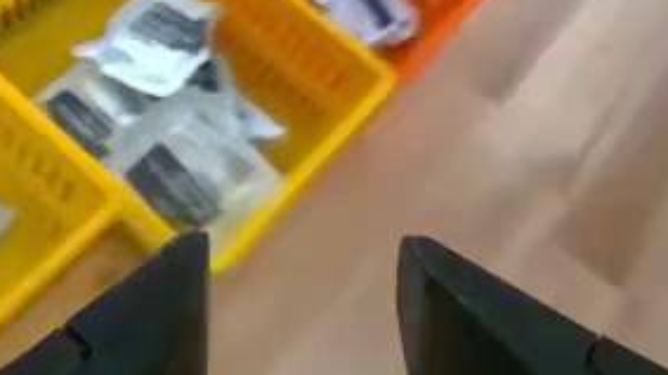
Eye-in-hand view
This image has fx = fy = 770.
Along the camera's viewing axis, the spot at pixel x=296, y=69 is 319mm out.
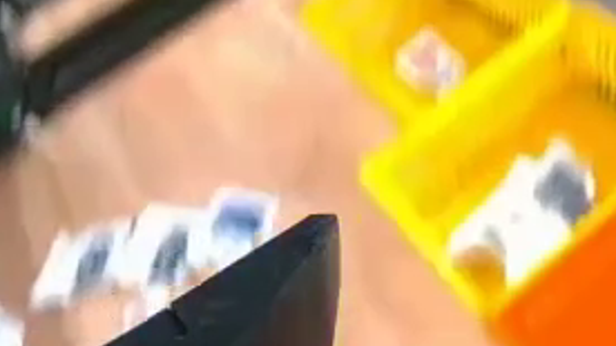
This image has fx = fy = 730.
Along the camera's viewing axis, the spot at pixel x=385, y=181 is 366mm out.
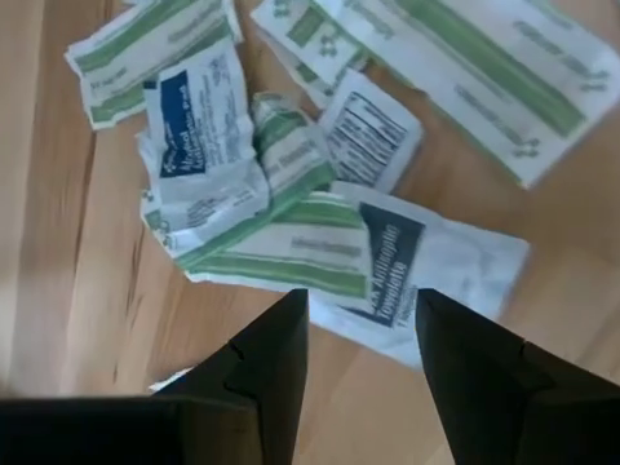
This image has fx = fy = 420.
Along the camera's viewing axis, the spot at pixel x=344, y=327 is 141mm out.
